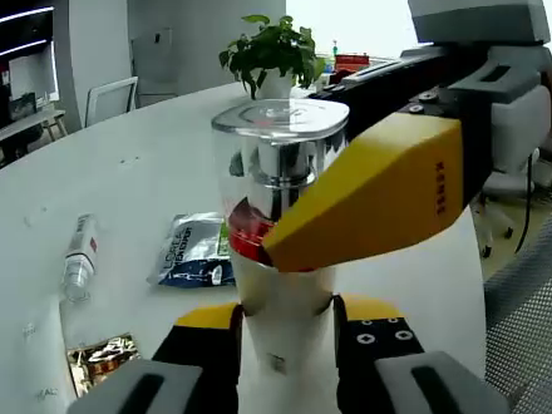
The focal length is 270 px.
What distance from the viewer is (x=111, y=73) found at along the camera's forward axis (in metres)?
2.128

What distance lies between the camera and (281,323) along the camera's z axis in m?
0.098

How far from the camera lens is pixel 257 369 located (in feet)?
0.529

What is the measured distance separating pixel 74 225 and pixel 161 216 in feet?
0.469

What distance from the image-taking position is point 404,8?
1.558m

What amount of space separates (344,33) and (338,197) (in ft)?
8.146

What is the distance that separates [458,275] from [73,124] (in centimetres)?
311.4

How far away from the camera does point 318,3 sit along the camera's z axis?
1.852 meters

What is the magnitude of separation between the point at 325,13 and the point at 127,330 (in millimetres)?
2559

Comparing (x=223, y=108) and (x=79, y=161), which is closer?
(x=79, y=161)

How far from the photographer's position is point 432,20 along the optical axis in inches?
3.75

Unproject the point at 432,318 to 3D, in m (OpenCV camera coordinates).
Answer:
(0.127, 0.096, 0.179)

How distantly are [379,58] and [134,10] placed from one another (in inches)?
127.65

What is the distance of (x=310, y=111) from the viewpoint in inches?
3.00

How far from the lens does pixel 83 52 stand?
1730mm

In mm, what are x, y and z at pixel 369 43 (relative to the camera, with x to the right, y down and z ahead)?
(813, -1401, 1881)

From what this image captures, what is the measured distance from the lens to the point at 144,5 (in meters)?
2.429

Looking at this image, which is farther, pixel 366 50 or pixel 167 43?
pixel 167 43

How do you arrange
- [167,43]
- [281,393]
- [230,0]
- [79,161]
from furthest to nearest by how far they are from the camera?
[167,43]
[230,0]
[79,161]
[281,393]

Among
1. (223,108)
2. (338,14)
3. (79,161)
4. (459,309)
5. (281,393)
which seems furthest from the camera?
(338,14)

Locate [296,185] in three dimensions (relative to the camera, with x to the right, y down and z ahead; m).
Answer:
(0.005, -0.006, 0.069)

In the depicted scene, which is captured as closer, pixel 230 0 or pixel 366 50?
pixel 366 50

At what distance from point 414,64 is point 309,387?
199 millimetres
